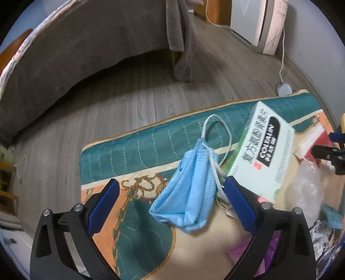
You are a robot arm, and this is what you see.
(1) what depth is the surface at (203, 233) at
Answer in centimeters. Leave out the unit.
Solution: 11.8
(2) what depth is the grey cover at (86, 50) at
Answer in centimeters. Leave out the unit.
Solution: 33.7
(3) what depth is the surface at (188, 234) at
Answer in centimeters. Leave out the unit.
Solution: 11.9
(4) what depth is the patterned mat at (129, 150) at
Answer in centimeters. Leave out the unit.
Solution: 15.3
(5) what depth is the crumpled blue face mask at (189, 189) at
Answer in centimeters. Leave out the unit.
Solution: 10.9
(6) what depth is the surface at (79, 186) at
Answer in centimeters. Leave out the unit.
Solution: 38.7
